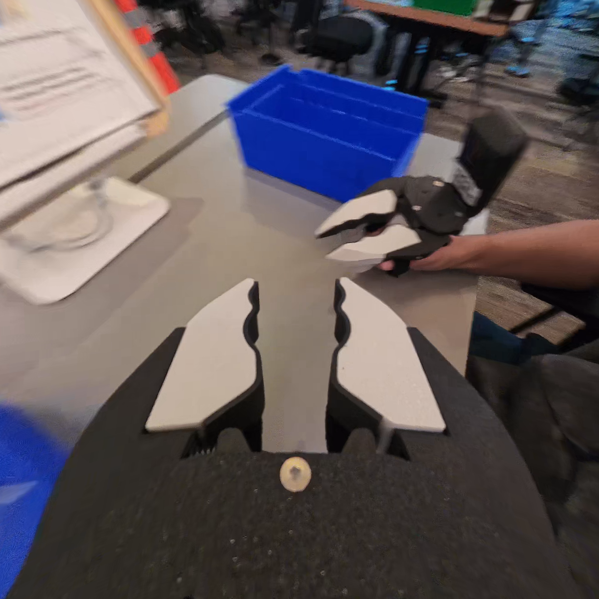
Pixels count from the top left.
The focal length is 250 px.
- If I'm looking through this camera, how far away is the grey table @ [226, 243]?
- Approximately 38.4 centimeters.
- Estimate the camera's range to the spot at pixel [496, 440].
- About 5.8 centimeters.
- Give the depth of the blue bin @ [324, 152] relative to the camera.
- Close to 37.8 centimeters.
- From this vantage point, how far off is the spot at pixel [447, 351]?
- 31.3 centimeters from the camera.
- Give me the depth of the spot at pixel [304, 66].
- That's 253.5 centimeters.
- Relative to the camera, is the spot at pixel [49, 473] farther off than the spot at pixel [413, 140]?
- No
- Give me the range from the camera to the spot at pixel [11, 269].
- That's 33.6 centimeters.
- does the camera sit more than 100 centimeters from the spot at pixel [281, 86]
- No
